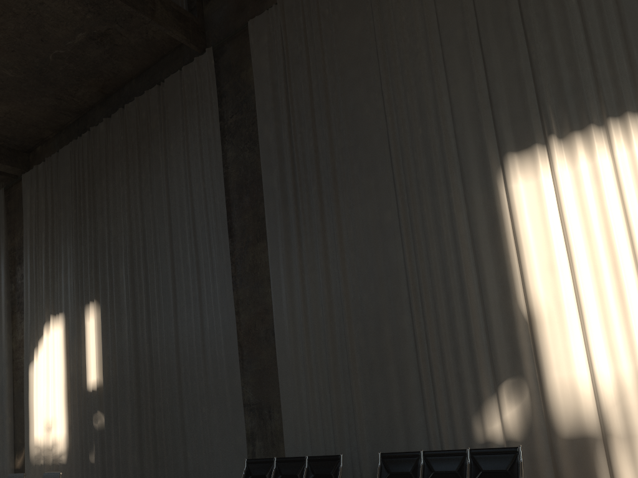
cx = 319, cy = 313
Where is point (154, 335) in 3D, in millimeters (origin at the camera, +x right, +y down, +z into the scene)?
(-3339, 452, 11134)

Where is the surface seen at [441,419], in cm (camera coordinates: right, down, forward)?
(164, 142, 731)

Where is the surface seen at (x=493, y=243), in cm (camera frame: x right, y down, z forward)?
(228, -90, 713)

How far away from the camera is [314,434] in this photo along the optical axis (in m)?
8.53

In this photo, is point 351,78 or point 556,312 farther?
point 351,78

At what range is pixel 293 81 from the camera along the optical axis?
9418mm

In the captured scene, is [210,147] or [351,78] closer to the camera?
[351,78]

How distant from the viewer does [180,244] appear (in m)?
10.9

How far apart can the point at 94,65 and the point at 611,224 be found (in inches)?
432

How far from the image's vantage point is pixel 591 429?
6.27m

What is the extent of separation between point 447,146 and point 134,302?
7311 mm

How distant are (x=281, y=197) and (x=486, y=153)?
357 centimetres

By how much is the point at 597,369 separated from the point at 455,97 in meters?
4.07

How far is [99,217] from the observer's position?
41.6 feet

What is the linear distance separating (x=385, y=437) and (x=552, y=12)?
5997 millimetres

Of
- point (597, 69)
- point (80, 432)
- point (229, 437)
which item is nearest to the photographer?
point (597, 69)

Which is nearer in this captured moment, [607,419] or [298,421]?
[607,419]

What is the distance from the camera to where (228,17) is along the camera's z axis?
10798 mm

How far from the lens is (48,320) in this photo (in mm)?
13788

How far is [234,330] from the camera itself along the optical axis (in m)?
9.85

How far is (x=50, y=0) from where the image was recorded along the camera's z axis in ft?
33.1

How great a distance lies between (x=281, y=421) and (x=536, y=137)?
5745 millimetres

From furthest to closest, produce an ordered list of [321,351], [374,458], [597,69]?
[321,351]
[374,458]
[597,69]
